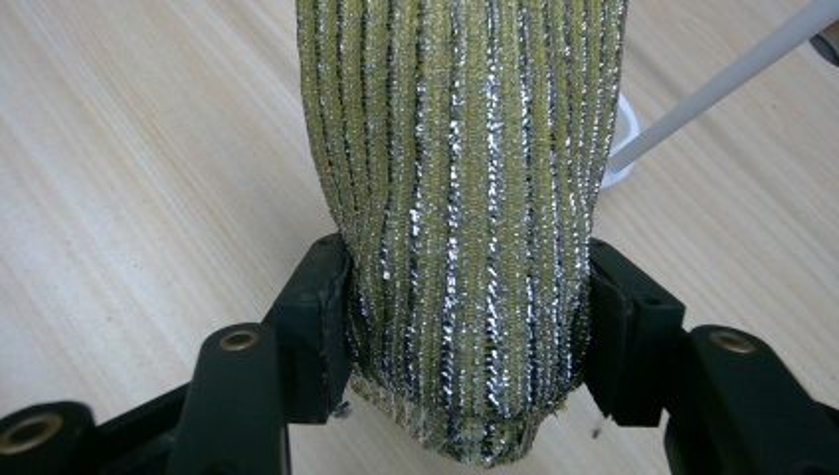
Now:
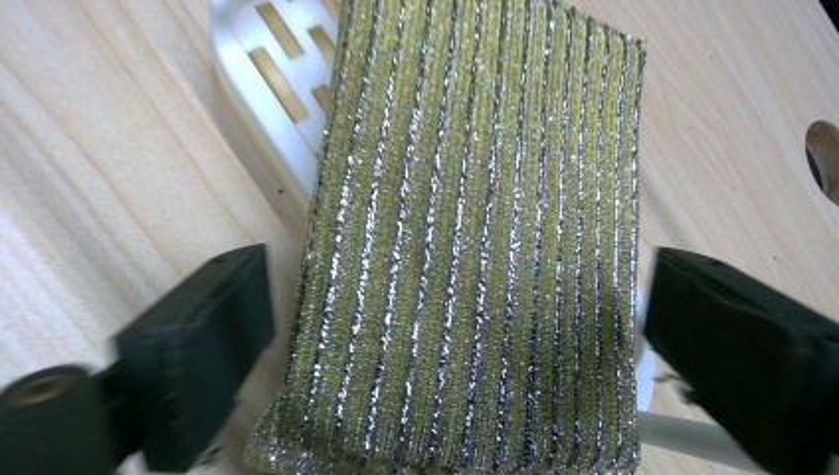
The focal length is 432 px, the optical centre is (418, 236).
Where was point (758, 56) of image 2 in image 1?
out of view
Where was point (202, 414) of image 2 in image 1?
on the gripper
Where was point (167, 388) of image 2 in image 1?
on the gripper
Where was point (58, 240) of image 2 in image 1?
[298, 90]
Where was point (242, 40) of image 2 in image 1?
out of view
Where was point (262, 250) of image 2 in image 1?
on the gripper
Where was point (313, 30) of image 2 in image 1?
out of view
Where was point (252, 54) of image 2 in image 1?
out of view
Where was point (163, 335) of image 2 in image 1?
on the gripper
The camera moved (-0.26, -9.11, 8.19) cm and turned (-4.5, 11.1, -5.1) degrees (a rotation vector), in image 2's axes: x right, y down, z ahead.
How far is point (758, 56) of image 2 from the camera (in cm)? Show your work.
Match in image 1: out of view, so can't triangulate
Depth by eye ~ 22.8 cm
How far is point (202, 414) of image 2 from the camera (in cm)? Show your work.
Match in image 1: it moves with the camera, so can't triangulate
Depth by eye ~ 6.4 cm
